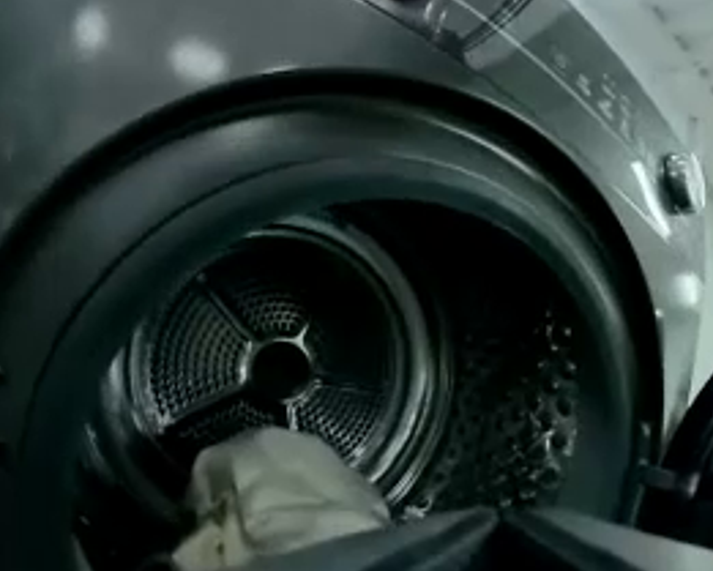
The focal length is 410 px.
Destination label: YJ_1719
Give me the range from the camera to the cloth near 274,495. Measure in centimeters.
35.7 cm
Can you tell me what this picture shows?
It is a close view into the open round door of a dark grey laundry machine, with a pale piece of fabric at the drum opening and dark gripper parts along the bottom edge.
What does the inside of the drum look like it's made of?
It looks like it's made of shiny metal.
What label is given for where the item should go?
The destination label is YJ_1719.
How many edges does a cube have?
A cube has twelve edges.
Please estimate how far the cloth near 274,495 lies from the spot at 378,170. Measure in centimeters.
29.8 cm
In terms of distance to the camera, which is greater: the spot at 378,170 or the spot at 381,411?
The spot at 381,411
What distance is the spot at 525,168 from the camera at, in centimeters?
23.6 cm
